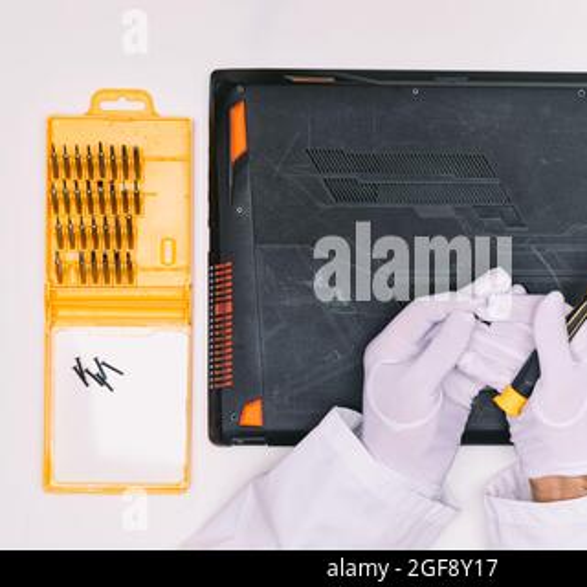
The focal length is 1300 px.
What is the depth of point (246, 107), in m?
0.874
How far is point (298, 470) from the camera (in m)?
0.848
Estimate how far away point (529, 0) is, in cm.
89.4
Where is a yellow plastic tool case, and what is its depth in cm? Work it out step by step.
Position in the image: (118, 299)
Edge pixels: (118, 90), (118, 490)
Apparent span = 490 - 90 = 400 px
True span ~ 27.1 cm
Depth = focal length * true span / apparent span = 1300 * 27.1 / 400 = 88.1 cm
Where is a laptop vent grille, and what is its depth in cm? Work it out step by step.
Position in the image: (408, 178)
Edge pixels: (316, 169), (503, 188)
Apparent span = sqrt((503 - 316)**2 + (188 - 169)**2) = 188 px
True span ~ 12.6 cm
Depth = focal length * true span / apparent span = 1300 * 12.6 / 188 = 87.1 cm
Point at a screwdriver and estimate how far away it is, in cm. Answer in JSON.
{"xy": [575, 323], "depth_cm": 84.4}
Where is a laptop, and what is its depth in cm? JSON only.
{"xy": [479, 213], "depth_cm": 87.9}
